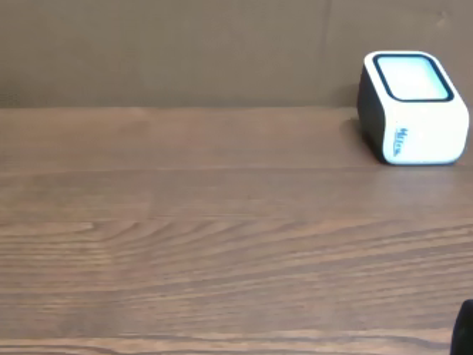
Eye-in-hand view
**Question:** Jaw opening for the scanner in cm?
**Answer:** In reality, the scanner is 11.5 centimetres wide.

**Question:** Depth of the scanner from the viewer in cm?
**Answer:** The depth at the scanner is 46.5 centimetres.

